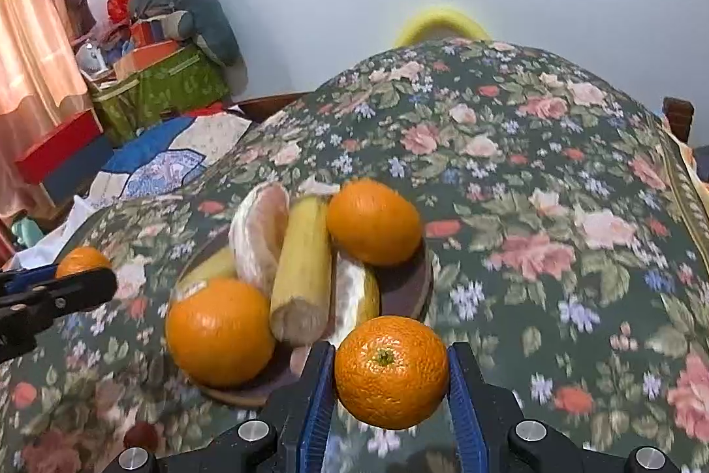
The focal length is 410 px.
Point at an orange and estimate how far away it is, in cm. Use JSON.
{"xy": [390, 368], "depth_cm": 10.3}
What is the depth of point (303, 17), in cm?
137.0
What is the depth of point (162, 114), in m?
1.111
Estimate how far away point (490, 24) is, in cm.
120.3
